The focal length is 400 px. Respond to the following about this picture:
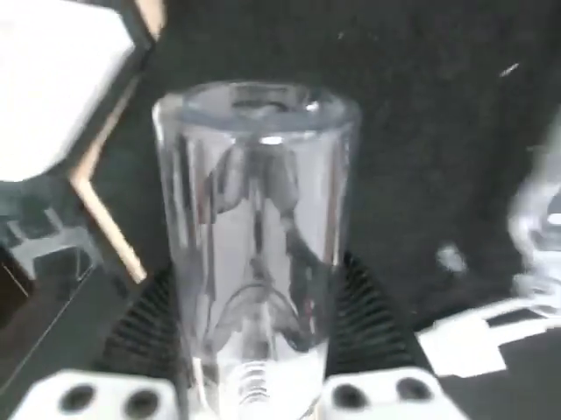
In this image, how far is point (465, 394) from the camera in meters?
0.181

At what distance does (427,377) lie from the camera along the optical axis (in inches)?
3.10

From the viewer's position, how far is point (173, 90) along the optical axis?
123mm

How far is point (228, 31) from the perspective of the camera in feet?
0.374

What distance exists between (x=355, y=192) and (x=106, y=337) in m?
0.087

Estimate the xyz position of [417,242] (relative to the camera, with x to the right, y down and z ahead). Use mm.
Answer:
(52, 14, 145)

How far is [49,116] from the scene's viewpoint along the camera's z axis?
125 mm

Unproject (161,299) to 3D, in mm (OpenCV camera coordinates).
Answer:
(-30, 25, 104)

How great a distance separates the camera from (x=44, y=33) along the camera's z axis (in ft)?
0.373

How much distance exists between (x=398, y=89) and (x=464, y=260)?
0.230ft

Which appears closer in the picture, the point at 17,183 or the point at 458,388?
the point at 17,183

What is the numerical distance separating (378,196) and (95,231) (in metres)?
0.103

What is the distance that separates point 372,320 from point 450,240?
0.063 m

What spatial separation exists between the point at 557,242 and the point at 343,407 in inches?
4.43

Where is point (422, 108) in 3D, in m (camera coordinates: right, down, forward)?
(0.045, -0.030, 0.122)

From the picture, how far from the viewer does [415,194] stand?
13.6 cm

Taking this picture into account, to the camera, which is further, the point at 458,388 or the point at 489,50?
the point at 458,388

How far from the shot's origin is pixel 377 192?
13.6cm

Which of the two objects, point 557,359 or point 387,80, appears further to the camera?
point 557,359

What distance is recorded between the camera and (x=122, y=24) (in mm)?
113

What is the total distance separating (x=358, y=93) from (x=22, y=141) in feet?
0.356
